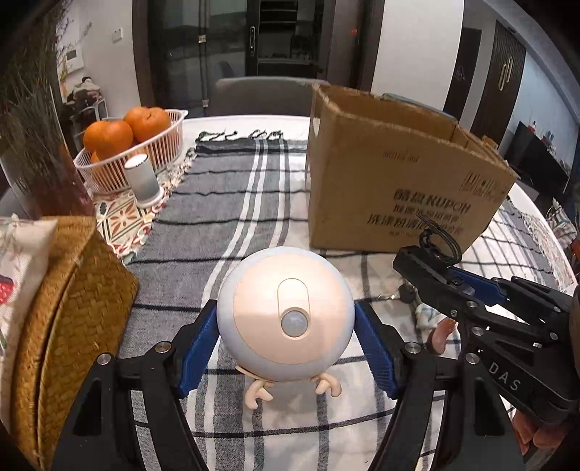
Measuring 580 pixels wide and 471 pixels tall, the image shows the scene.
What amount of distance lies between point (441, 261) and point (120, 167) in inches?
17.17

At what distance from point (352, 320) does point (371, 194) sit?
0.121 metres

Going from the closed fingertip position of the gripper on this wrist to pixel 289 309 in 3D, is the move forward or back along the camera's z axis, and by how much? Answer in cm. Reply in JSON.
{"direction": "back", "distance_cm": 3.7}

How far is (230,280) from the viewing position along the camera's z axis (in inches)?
4.14

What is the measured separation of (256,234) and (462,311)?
21.9 centimetres

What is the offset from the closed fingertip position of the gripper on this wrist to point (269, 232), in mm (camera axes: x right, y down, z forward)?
(-20, -51, 131)

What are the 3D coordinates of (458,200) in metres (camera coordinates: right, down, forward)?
(0.174, -0.047, 0.175)

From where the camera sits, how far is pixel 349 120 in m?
0.133

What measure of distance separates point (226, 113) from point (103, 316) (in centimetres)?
61.7

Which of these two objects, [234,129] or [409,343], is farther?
[234,129]

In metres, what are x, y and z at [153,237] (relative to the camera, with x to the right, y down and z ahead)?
(-0.168, -0.011, 0.244)

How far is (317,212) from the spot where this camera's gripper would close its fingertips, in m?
0.104

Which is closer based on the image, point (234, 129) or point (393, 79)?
point (234, 129)

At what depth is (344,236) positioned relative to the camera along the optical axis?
0.226 m

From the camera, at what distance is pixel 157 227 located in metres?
0.253

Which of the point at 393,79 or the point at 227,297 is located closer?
the point at 227,297

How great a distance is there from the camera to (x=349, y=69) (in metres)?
1.148

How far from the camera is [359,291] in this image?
21.9 cm

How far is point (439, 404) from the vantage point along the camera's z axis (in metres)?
0.136

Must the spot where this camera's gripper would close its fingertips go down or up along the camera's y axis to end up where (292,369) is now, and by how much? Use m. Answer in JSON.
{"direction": "down", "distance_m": 0.020}

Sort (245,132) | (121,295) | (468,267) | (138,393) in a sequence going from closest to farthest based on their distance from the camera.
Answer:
1. (138,393)
2. (121,295)
3. (468,267)
4. (245,132)

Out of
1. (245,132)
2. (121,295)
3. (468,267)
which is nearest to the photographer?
(121,295)

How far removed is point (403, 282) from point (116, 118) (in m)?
1.930

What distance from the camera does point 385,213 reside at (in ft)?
0.650

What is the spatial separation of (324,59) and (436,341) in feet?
5.556

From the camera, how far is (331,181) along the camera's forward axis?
17.4cm

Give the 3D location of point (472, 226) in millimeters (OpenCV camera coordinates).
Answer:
(226, -24, 203)
